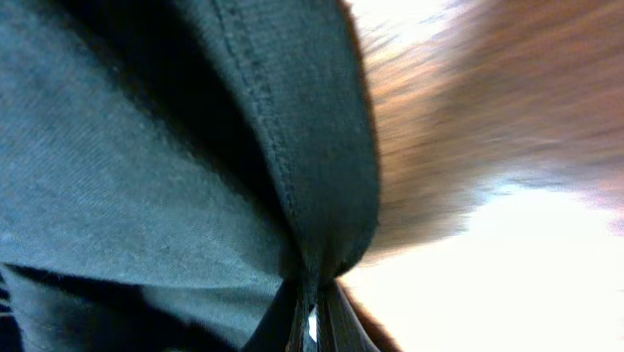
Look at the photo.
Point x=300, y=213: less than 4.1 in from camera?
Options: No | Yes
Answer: Yes
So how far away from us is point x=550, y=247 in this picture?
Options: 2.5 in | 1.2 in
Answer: 2.5 in
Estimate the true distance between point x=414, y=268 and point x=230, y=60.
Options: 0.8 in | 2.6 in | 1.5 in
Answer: 2.6 in
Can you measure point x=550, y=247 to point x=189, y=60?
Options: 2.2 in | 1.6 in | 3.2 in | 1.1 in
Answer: 3.2 in
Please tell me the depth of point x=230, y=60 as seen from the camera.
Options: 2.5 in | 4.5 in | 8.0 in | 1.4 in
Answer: 2.5 in
